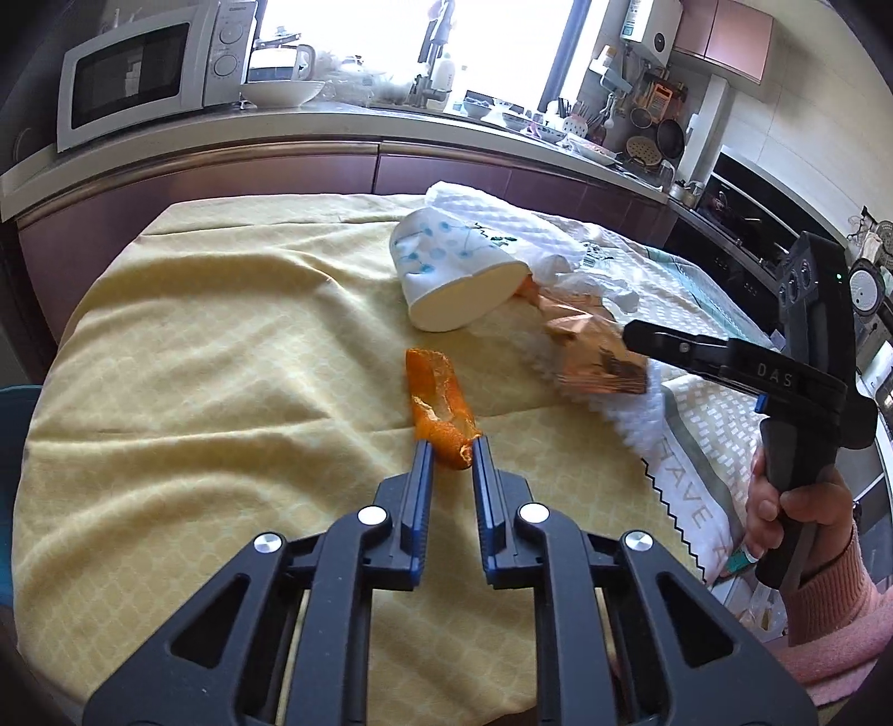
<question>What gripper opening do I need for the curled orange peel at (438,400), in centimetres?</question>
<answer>About 3 centimeters</answer>
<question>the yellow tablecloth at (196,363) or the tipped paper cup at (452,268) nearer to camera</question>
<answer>The yellow tablecloth</answer>
